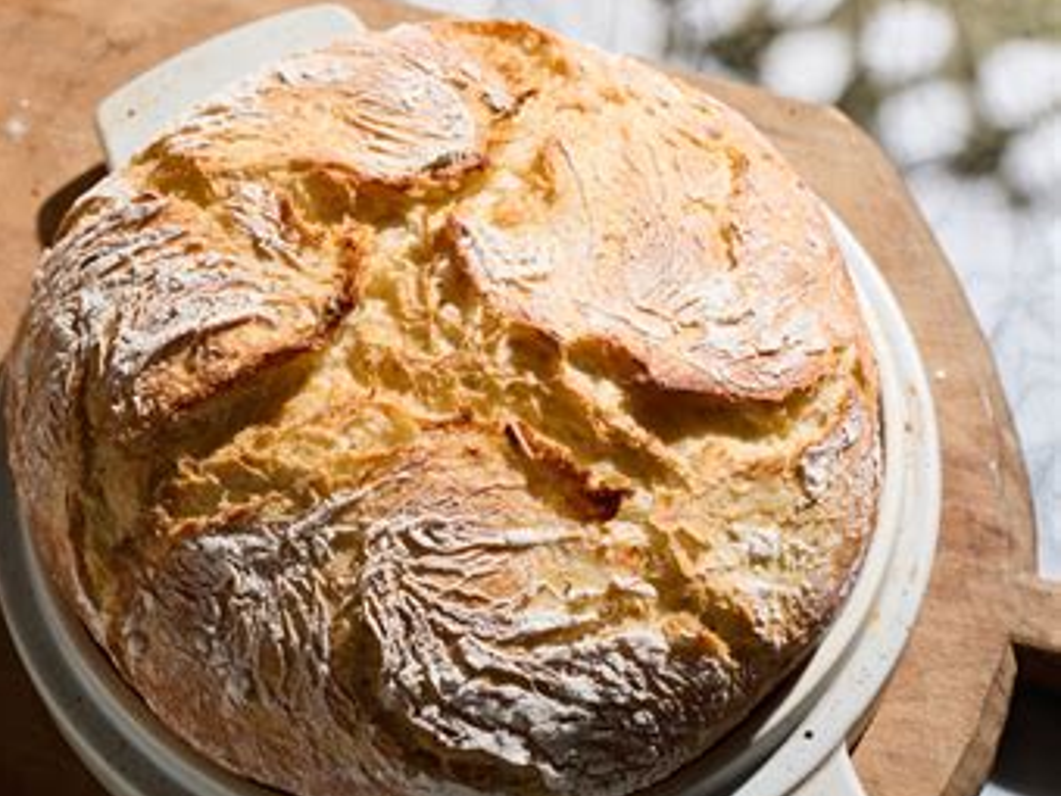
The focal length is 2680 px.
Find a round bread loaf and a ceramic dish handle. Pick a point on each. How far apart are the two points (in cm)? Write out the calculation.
Round bread loaf: pixel (450, 422), depth ≈ 65.5 cm
Ceramic dish handle: pixel (210, 73), depth ≈ 79.6 cm
Difference across the image ≈ 12.3 cm
Depth difference = 79.6 - 65.5 = 14.1 cm
Straight-line distance = √(difference across the image² + depth difference²) = √(12.3² + 14.1²) = 18.7 cm
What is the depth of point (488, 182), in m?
0.689
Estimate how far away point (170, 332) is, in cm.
67.0
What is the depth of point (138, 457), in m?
0.675
